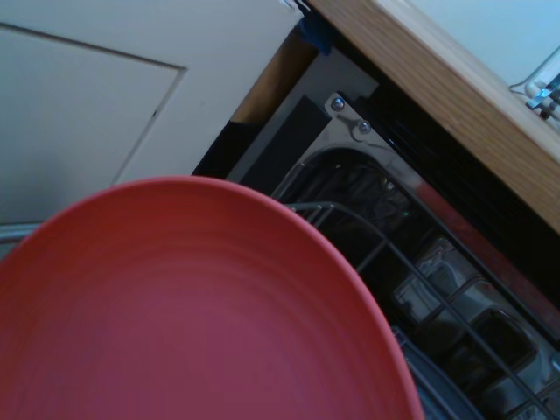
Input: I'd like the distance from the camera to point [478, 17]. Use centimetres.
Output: 37.8 centimeters, roughly.
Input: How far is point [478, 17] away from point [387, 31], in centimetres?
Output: roughly 10.5 centimeters
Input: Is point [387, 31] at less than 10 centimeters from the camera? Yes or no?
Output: no
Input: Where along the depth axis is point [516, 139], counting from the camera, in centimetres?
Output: It's about 29.0 centimeters away.
